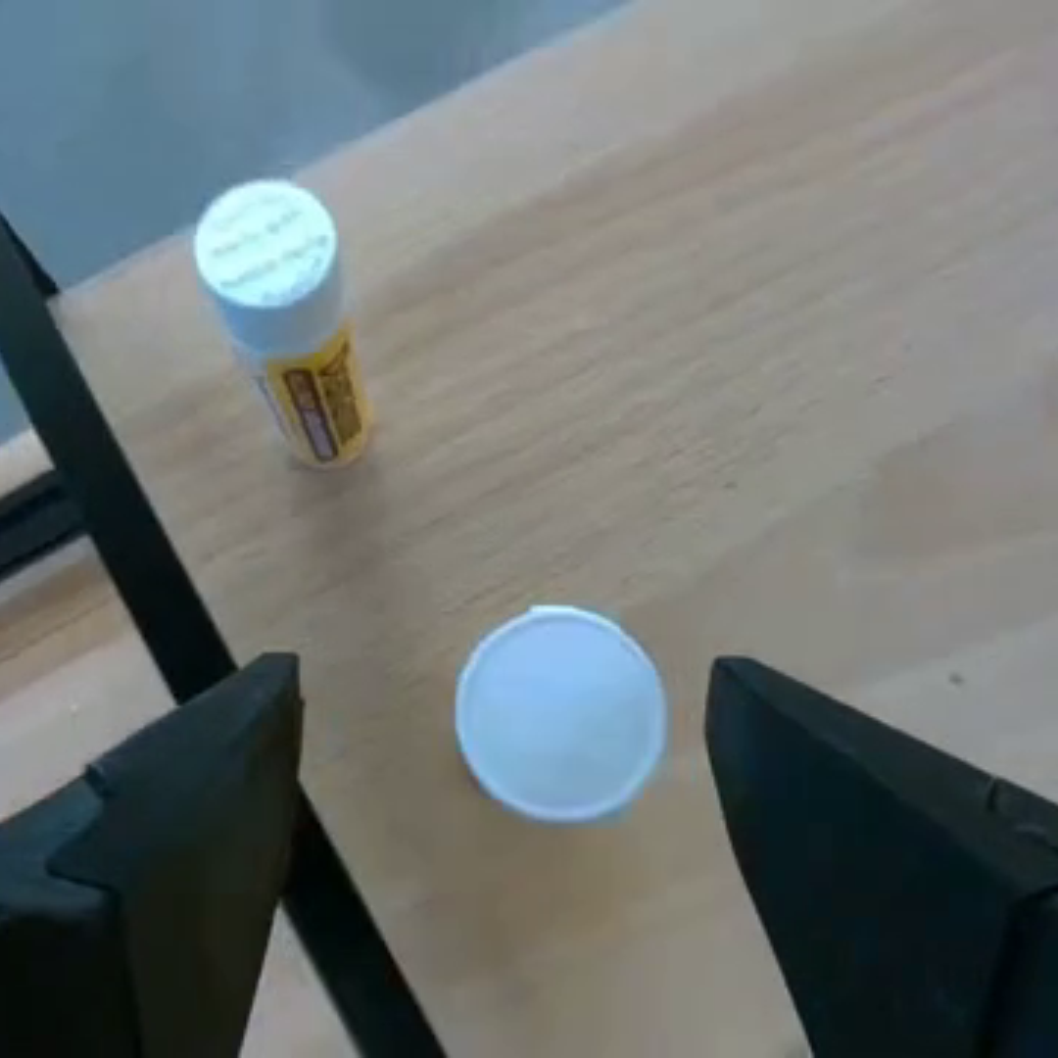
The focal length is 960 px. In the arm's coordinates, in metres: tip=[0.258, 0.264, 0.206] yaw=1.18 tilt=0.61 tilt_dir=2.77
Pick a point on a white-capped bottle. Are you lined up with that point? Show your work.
White-capped bottle: pixel (562, 709)
Going straight down, the gripper lands at: (521, 709)
Error right in the image ≈ 0.005 m
Error up in the image ≈ 0.000 m
Image right, in the arm's axes = (cos(yaw), sin(yaw)) = (cos(1.18), sin(1.18)) = (0.381, 0.925)
Image up, in the arm's axes = (-sin(yaw), cos(yaw)) = (-0.925, 0.381)
Move = error right × image right + error up × image up = 0.005 × (0.381, 0.925) + 0.000 × (-0.925, 0.381) = (0.002, 0.005) m
Goal = tip + move = (0.258, 0.264) + (0.002, 0.005) = (0.260, 0.269) m
Length of the move = √(0.002² + 0.005²) = 0.005 m
Lined up (within 0.02 m)? 0.005 < 0.02, so yes
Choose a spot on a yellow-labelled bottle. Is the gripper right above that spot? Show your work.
Yellow-labelled bottle: pixel (283, 289)
Going straight down, the gripper lands at: (521, 709)
Error right in the image ≈ -0.029 m
Error up in the image ≈ 0.052 m
Image right, in the arm's axes = (cos(yaw), sin(yaw)) = (cos(1.18), sin(1.18)) = (0.381, 0.925)
Image up, in the arm's axes = (-sin(yaw), cos(yaw)) = (-0.925, 0.381)
Move = error right × image right + error up × image up = -0.029 × (0.381, 0.925) + 0.052 × (-0.925, 0.381) = (-0.059, -0.007) m
Goal = tip + move = (0.258, 0.264) + (-0.059, -0.007) = (0.199, 0.257) m
Length of the move = √((-0.059)² + (-0.007)²) = 0.059 m
Lined up (within 0.02 m)? 0.059 ≥ 0.02, so no
